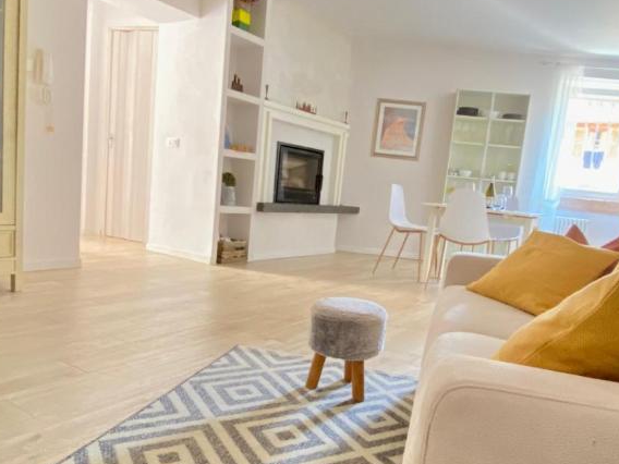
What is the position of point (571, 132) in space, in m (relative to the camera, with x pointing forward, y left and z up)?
(6.05, -3.06, 1.15)

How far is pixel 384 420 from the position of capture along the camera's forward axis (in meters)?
1.77

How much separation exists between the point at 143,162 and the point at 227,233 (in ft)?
4.04

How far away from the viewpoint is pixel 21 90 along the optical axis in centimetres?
305

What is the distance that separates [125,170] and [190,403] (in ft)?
13.9

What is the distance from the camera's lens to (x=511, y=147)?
6053mm

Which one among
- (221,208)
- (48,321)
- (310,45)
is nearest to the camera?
(48,321)

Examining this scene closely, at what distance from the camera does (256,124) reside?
4.89 m

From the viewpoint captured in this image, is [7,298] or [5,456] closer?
[5,456]

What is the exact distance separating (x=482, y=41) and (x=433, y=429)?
5.99 m

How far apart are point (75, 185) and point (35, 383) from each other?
2.32 meters

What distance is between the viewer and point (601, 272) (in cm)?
165

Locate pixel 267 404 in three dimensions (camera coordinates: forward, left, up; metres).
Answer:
(1.83, 0.15, -0.61)

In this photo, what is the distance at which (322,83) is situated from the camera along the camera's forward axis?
590 cm

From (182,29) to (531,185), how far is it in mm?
4085

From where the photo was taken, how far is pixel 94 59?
568 centimetres

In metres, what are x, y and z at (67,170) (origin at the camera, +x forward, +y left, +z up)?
(3.81, 1.70, 0.42)

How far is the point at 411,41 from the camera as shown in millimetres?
6295

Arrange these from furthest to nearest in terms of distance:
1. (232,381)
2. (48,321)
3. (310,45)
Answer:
1. (310,45)
2. (48,321)
3. (232,381)

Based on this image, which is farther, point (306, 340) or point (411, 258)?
point (411, 258)

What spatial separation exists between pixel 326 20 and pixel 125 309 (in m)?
4.13

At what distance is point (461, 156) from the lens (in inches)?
249

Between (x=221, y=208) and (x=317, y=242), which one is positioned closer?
(x=221, y=208)
